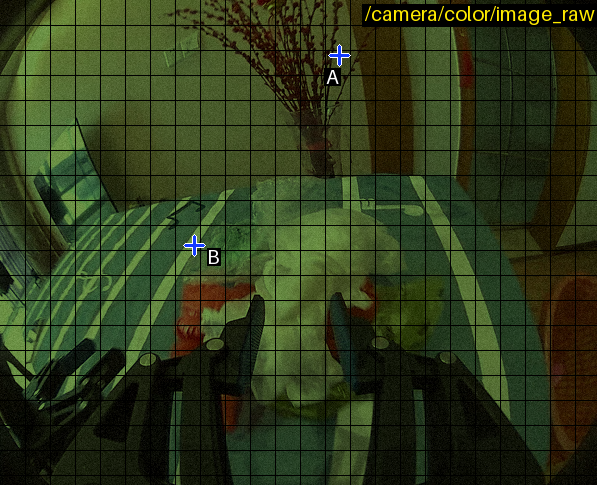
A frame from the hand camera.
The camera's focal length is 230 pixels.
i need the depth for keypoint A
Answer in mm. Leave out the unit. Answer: 535
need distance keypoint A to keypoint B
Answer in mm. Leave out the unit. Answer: 686
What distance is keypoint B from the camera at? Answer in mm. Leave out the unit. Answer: 359
